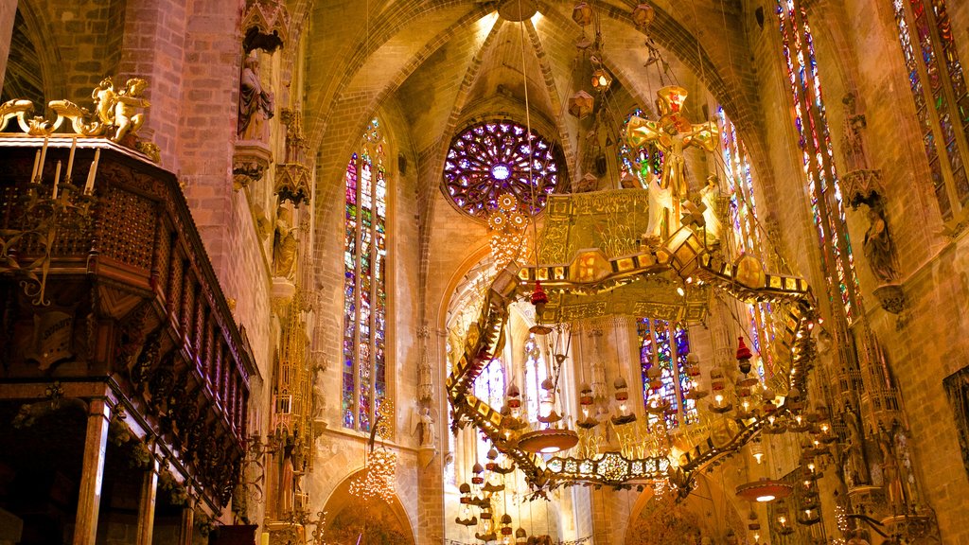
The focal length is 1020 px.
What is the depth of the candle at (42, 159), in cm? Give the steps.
Edges: (45, 137), (37, 182)
Real span ≈ 29.2 cm
Span in the image = √((45 - 37)² + (182 - 137)²) = 46 px
Distance = focal length × real span / span in the image = 1020 × 29.2 / 46 = 647.5 cm
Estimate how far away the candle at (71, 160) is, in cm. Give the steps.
Edges: (74, 137), (67, 182)
Real span ≈ 29.3 cm
Span in the image = √((74 - 67)² + (182 - 137)²) = 46 px
Distance = focal length × real span / span in the image = 1020 × 29.3 / 46 = 649.7 cm
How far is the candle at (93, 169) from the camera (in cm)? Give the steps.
Edges: (96, 148), (87, 196)
Real span ≈ 29.6 cm
Span in the image = √((96 - 87)² + (196 - 148)²) = 49 px
Distance = focal length × real span / span in the image = 1020 × 29.6 / 49 = 616.2 cm
